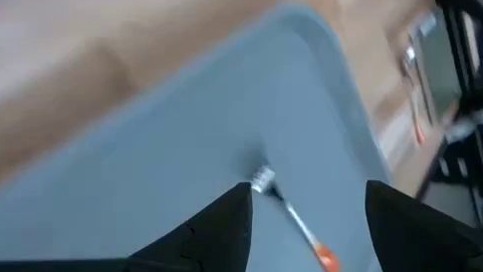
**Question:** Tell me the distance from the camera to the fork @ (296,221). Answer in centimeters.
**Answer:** It's 32.9 centimetres away.

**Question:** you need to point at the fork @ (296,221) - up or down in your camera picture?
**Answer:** Should be down.

